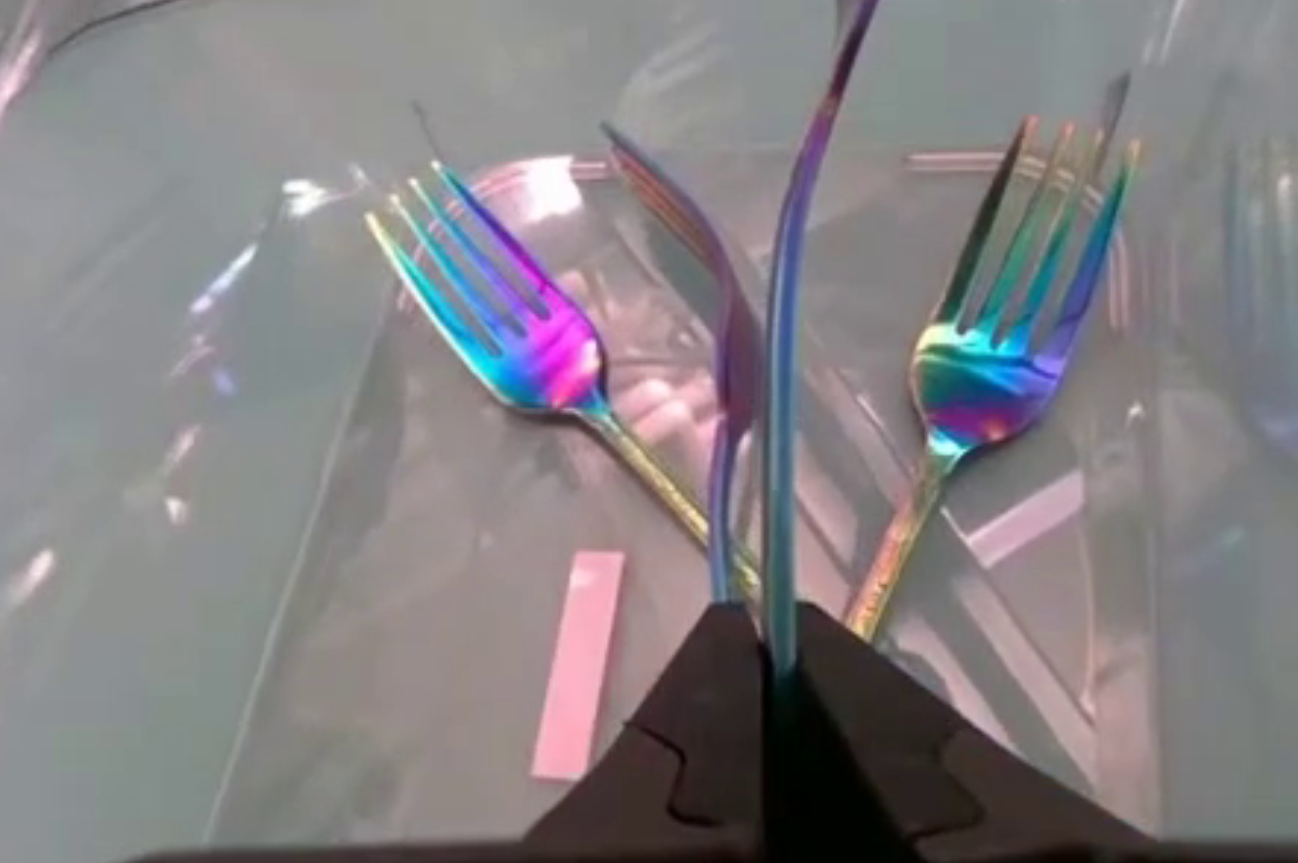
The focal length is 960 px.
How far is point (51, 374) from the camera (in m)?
0.219
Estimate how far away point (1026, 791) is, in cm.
6.4
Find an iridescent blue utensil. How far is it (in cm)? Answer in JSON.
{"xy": [509, 321], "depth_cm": 17.3}
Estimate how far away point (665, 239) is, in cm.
19.0
